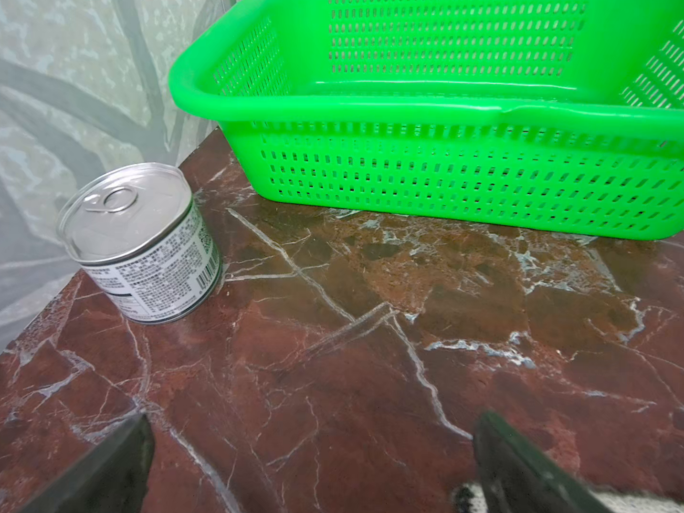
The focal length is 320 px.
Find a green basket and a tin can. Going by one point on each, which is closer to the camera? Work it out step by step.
Green basket: pixel (639, 126), depth ~ 13.1 cm
Tin can: pixel (130, 228), depth ~ 17.4 cm
Depths: 13.1 < 17.4
Answer: green basket
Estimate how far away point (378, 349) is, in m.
0.182
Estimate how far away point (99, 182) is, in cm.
20.0
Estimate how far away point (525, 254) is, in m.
0.214
